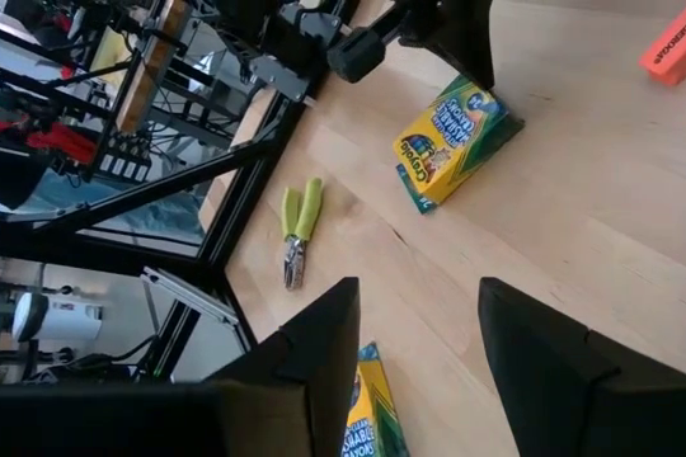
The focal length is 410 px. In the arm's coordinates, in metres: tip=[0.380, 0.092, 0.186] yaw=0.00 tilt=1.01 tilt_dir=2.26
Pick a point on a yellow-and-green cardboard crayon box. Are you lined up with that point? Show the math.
Yellow-and-green cardboard crayon box: at (459, 132)
Where the gripper would land, going straight down: (645, 341)
Gap right in the picture ≈ -0.097 m
Gap up in the picture ≈ 0.171 m
Picture right, in the arm's axes = (cos(yaw), sin(yaw)) = (cos(0.00), sin(0.00)) = (1.000, 0.000)
Picture up, in the arm's axes = (-sin(yaw), cos(yaw)) = (0.000, 1.000)
Move = gap right × picture right + gap up × picture up = -0.097 × (1.000, 0.000) + 0.171 × (0.000, 1.000) = (-0.097, 0.171) m
Goal = tip + move = (0.380, 0.092) + (-0.097, 0.171) = (0.283, 0.263) m
Length of the move = √((-0.097)² + 0.171²) = 0.197 m
Lined up (within 0.02 m)? 0.197 ≥ 0.02, so no
